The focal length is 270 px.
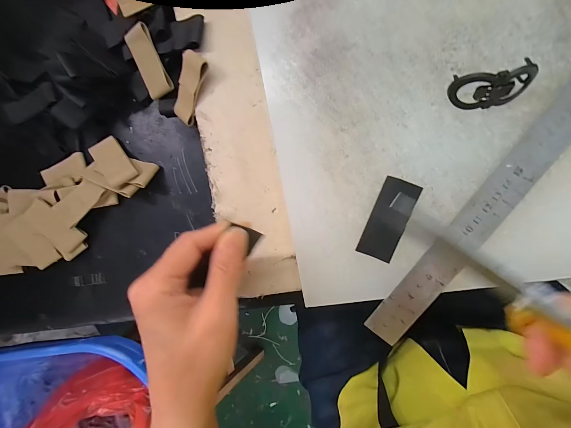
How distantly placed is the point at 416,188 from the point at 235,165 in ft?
0.495

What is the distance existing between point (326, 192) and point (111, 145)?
0.237m

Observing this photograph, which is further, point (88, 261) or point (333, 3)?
point (88, 261)

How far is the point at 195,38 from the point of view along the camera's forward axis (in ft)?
0.777

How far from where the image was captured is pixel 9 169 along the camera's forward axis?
13.68 inches

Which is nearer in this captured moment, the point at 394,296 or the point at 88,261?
the point at 394,296

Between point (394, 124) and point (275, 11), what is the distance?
0.426 feet

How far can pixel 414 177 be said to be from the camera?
0.194m

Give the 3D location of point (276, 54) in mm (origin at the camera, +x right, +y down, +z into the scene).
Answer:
(-7, -126, 210)

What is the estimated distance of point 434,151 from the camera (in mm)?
190

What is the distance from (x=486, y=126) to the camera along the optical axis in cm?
18.4

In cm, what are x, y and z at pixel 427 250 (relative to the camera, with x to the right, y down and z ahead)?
(10.2, 2.6, 19.2)

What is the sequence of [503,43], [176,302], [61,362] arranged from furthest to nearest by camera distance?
[61,362]
[503,43]
[176,302]

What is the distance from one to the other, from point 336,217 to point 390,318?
0.085m

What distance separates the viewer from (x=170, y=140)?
284 millimetres

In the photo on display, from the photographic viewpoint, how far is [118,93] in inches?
10.95

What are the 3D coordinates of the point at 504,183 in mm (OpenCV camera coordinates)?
(148, -21, 180)

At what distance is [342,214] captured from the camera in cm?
20.5

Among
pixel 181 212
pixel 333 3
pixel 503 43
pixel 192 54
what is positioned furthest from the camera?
pixel 181 212

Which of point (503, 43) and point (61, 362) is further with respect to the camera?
point (61, 362)

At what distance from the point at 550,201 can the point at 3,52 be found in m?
0.578

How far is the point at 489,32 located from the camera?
0.592ft

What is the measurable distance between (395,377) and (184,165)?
31.6 cm
